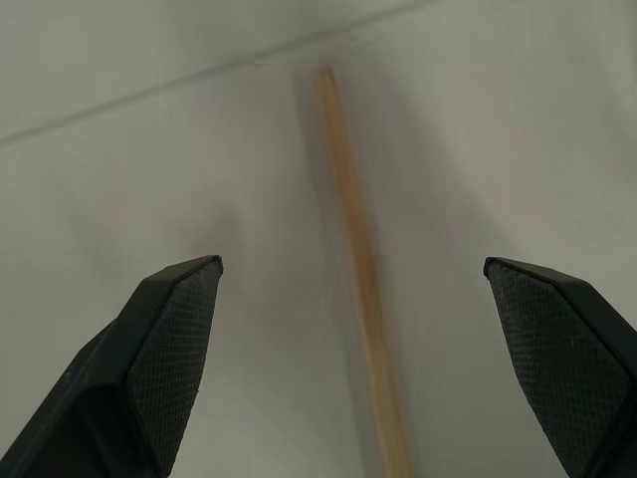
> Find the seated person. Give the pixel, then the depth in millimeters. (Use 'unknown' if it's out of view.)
unknown
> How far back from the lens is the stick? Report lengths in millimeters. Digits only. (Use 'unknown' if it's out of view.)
126
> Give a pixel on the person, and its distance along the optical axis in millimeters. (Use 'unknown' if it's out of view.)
unknown
